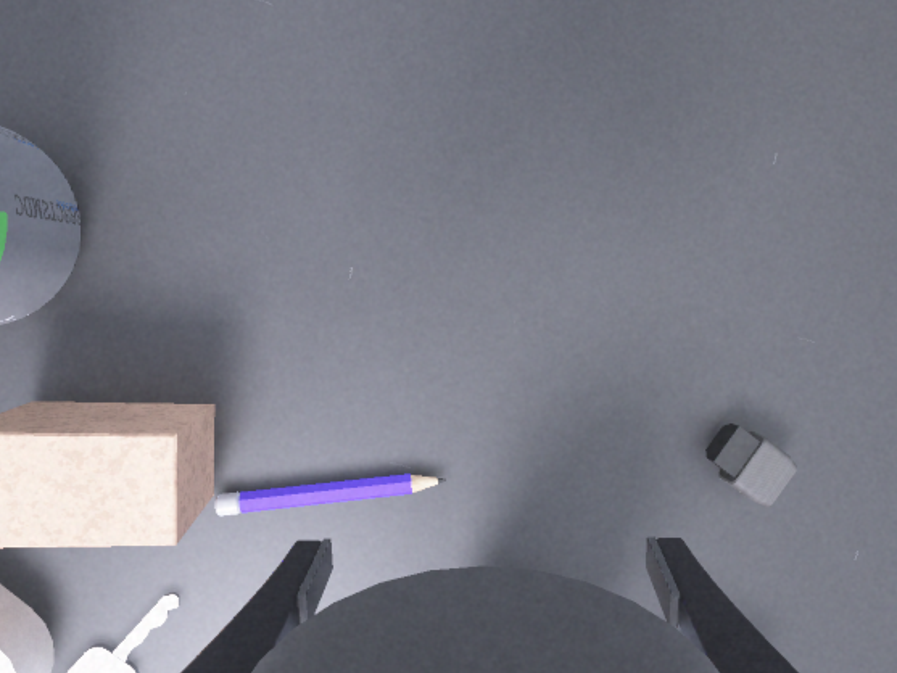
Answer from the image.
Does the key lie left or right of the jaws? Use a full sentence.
With the gripper as reference, the key sits to the left.

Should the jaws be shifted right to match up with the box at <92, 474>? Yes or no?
No

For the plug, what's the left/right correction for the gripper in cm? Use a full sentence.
The lateral move that lines the hand up with the plug is 11 centimeters right.

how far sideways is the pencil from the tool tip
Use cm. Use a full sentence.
Relative to the jaws, the side-to-side position of the pencil is 7 centimeters left.

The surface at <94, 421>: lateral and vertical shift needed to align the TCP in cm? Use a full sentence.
To face the surface at <94, 421> head-on, the hand should translate 13 centimeters left and 1 centimeter up.

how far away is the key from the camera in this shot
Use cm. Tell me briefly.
The depth of the key is 27 centimeters.

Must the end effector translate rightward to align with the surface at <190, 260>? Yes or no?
No

